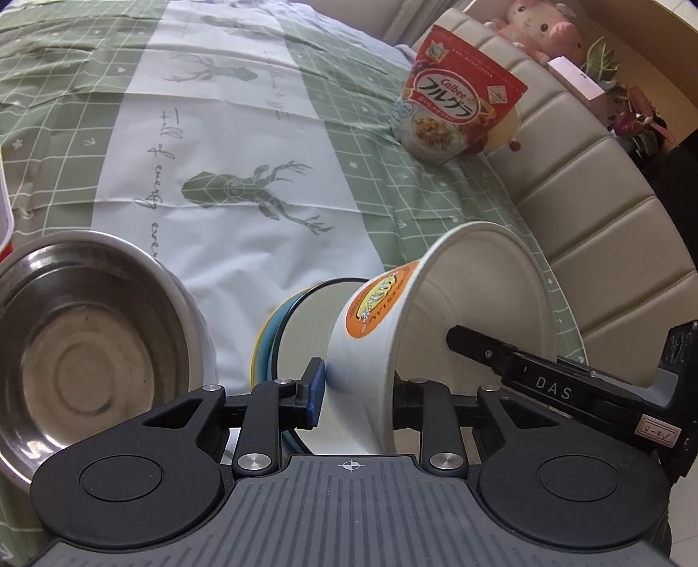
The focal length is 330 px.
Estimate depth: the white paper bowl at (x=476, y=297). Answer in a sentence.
That's 0.183 meters.

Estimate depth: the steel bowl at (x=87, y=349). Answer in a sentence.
That's 0.176 meters.

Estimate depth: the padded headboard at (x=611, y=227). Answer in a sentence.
That's 0.544 meters.

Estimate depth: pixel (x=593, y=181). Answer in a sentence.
That's 0.579 meters.

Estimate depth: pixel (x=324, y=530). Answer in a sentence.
That's 0.043 meters.

